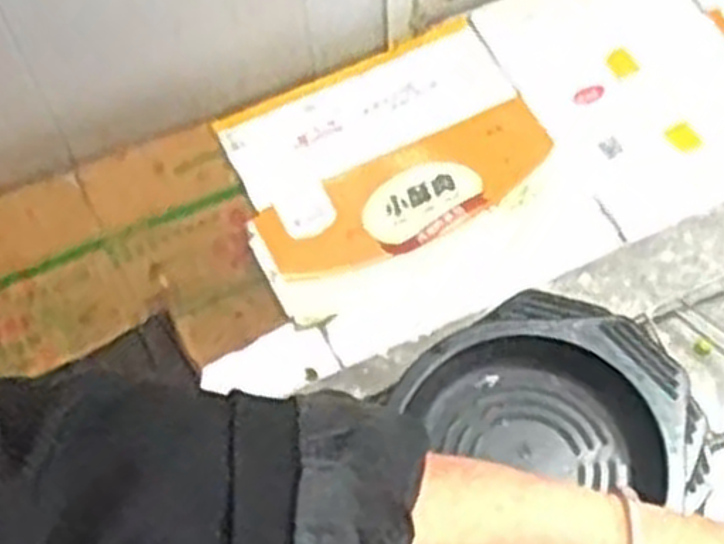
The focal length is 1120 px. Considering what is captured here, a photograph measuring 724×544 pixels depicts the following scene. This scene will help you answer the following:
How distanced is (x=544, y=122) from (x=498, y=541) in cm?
140.2

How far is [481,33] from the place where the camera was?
177.7 centimetres

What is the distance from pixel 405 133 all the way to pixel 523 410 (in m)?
1.08

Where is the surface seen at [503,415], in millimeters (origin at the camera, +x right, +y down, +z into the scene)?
(83, 84, 654)

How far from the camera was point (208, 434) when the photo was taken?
0.37 m

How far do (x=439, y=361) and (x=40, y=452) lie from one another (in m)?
0.34

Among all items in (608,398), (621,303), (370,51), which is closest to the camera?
(608,398)

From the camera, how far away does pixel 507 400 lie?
0.66m

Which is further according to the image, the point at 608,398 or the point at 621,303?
the point at 621,303

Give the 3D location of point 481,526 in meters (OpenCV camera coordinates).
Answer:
(0.039, 0.083, 0.367)

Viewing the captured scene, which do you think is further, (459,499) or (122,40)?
(122,40)

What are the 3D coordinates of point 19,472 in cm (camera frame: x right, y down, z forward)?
(-10.5, 6.1, 35.1)

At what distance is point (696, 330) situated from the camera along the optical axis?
27.98 inches

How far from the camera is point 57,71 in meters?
1.67

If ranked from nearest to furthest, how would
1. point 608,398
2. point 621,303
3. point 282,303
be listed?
point 608,398 → point 621,303 → point 282,303

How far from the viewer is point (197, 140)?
1731 millimetres

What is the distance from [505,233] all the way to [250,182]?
39.0 centimetres

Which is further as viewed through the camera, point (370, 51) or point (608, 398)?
point (370, 51)

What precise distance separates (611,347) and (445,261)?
3.146 ft

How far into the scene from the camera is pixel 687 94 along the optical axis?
5.596ft

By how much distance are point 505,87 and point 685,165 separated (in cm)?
30.4

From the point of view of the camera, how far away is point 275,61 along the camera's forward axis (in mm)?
1717

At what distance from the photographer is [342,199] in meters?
1.66
